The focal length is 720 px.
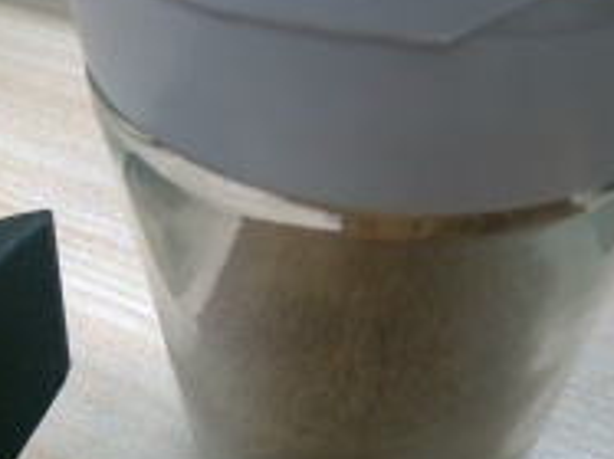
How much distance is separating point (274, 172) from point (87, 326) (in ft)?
0.330

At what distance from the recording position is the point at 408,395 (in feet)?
0.285

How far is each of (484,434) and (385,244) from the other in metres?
0.044

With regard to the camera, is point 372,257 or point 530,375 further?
point 530,375

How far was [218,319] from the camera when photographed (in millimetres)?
83

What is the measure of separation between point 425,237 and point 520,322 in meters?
0.021

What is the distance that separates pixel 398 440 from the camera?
0.095 metres

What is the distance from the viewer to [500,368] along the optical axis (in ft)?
0.287

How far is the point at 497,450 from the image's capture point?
0.106 metres

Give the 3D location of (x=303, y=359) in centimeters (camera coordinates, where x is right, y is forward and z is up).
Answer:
(0.0, 8.1, -1.4)

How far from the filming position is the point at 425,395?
0.286ft

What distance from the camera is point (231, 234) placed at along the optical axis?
71 millimetres

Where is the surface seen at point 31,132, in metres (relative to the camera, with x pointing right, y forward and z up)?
(-0.072, 0.190, 0.026)

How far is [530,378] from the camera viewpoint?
9.4cm

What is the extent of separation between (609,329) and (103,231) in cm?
11.6

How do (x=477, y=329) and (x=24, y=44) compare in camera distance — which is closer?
(x=477, y=329)

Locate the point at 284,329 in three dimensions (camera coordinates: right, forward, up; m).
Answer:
(-0.002, 0.078, -0.011)

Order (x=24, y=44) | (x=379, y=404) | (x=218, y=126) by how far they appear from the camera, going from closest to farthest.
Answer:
(x=218, y=126) < (x=379, y=404) < (x=24, y=44)

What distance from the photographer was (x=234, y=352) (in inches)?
3.40

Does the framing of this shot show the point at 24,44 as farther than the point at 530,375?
Yes

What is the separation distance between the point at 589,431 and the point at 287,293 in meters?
0.092

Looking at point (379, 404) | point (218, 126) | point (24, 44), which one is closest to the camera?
point (218, 126)

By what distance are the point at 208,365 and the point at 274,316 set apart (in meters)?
0.020
